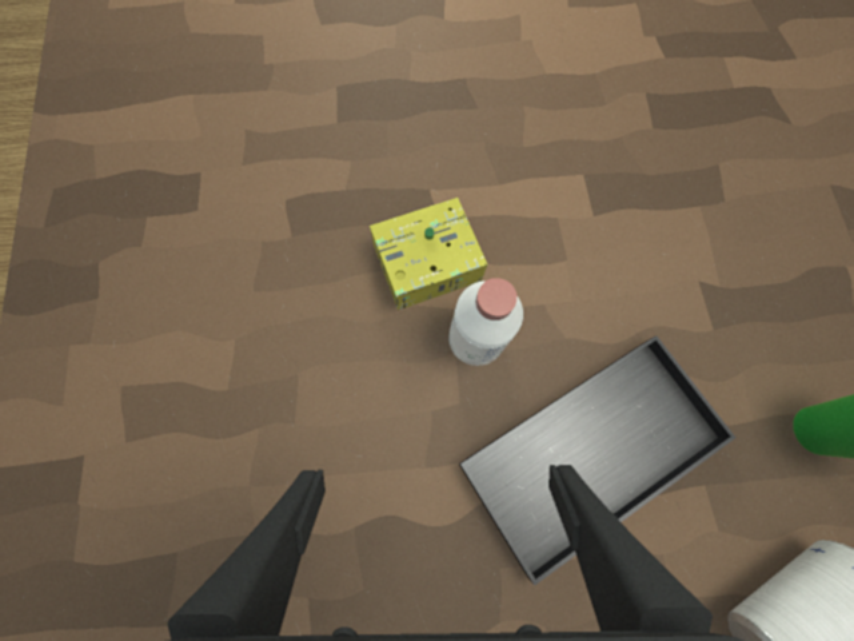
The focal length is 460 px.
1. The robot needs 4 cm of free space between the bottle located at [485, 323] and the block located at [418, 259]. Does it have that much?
nope
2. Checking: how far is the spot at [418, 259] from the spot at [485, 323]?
roughly 11 cm
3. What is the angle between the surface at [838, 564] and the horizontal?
roughly 60°
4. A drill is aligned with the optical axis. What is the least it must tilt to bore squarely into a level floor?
roughly 17°
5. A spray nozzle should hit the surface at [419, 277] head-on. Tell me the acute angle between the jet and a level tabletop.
roughly 90°
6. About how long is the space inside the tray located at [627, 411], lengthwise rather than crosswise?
roughly 22 cm
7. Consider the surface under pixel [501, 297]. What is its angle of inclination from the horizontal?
roughly 0°
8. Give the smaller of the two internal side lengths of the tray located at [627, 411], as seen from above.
roughly 11 cm
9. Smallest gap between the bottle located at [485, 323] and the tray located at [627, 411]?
roughly 6 cm
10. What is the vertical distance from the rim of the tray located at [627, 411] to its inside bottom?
roughly 2 cm
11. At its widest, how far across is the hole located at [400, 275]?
roughly 1 cm
